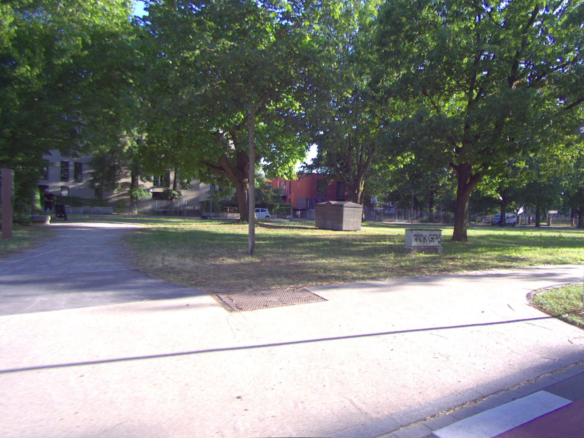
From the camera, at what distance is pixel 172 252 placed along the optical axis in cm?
844

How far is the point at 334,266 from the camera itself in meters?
7.95

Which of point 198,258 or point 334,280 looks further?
point 198,258

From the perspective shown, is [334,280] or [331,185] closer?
[334,280]

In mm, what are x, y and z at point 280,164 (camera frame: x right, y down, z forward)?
(-688, -3190, 21845)

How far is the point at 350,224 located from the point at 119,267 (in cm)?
1556

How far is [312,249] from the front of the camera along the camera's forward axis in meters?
9.98

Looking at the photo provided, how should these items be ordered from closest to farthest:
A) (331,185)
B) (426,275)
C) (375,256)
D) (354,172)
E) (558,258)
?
(426,275)
(375,256)
(558,258)
(354,172)
(331,185)

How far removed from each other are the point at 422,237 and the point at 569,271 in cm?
379

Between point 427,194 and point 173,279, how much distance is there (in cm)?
6534

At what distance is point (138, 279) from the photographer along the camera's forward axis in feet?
19.8

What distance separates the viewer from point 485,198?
52744 millimetres

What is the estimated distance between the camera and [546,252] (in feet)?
43.6

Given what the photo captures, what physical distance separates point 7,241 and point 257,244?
20.2 ft

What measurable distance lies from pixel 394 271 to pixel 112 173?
41186 millimetres

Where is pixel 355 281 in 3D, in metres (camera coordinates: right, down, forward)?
(1.18, 1.13, 6.69)

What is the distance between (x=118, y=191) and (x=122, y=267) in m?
44.1

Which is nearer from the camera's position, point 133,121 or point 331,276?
point 331,276

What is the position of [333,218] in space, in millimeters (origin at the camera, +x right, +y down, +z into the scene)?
(2442, -54, 21307)

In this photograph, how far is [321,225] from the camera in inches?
882

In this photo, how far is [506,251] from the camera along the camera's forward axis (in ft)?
40.1

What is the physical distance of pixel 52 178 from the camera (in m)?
42.9

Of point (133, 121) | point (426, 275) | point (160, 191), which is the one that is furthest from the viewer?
point (160, 191)
